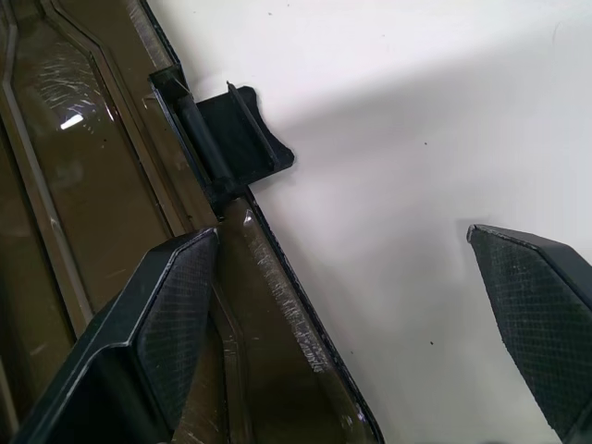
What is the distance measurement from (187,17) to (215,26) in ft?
0.036

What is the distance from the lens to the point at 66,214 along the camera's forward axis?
0.106m

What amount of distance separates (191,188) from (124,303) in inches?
2.05

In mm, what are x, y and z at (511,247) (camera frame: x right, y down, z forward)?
(50, 6, 83)

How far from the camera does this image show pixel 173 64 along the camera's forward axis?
0.115 metres

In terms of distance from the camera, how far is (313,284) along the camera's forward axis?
0.351 ft

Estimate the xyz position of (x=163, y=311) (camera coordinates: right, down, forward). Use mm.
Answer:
(-23, 16, 67)

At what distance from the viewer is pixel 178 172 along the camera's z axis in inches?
4.35

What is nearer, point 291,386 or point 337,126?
point 291,386

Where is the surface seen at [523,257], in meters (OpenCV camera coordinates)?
(0.049, 0.008, 0.077)

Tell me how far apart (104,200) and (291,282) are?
0.061m

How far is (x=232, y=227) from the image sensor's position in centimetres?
10.6

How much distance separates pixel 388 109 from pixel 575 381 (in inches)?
3.60

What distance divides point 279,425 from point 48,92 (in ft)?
0.405

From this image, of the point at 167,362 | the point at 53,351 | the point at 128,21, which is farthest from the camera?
the point at 128,21

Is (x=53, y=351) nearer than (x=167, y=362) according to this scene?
No

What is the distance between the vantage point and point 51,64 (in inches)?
4.81

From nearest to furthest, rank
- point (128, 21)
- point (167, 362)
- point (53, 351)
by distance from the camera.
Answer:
point (167, 362) < point (53, 351) < point (128, 21)

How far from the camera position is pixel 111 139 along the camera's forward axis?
114 millimetres

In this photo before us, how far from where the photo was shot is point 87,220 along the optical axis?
0.346 feet

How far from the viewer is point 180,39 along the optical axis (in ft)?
0.429

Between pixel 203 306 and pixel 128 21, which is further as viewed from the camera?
pixel 128 21

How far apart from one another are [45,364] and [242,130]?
0.085 metres
